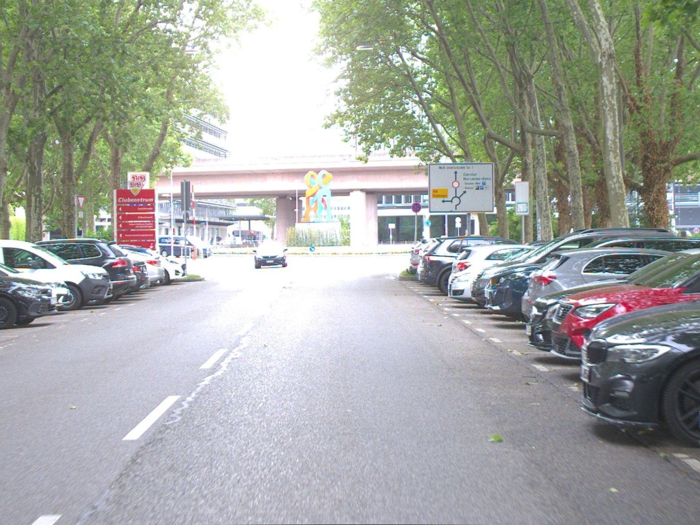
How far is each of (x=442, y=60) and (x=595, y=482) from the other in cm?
6088

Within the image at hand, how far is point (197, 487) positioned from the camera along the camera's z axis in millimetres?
9172

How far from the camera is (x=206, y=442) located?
1108 centimetres

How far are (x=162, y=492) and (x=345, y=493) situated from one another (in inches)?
43.3

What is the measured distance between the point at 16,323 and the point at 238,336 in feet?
21.4

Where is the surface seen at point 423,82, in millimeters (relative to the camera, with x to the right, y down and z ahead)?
(3283, -7940, 66762)

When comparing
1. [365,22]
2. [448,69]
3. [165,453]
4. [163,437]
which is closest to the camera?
[165,453]

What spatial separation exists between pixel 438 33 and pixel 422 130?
7297 mm

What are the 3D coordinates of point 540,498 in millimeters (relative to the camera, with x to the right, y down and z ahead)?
(1120, 1382, 8851)

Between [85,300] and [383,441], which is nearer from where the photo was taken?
[383,441]

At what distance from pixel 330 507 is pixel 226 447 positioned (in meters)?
2.62

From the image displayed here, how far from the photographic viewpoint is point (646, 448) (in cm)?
1101

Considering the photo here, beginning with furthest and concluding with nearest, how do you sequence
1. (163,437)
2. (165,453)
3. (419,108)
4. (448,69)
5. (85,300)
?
1. (419,108)
2. (448,69)
3. (85,300)
4. (163,437)
5. (165,453)

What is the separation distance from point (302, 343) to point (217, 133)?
176 ft

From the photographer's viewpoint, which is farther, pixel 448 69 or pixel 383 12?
pixel 448 69

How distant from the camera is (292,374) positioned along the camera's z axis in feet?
54.7

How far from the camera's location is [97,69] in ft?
158

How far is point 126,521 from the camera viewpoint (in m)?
8.10

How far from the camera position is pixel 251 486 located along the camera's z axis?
9.18 metres

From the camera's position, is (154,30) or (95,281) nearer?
(95,281)

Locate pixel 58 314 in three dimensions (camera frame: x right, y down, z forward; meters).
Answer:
(-5.49, 0.97, 28.22)

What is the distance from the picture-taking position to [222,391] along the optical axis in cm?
1499

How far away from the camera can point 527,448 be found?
11.0m
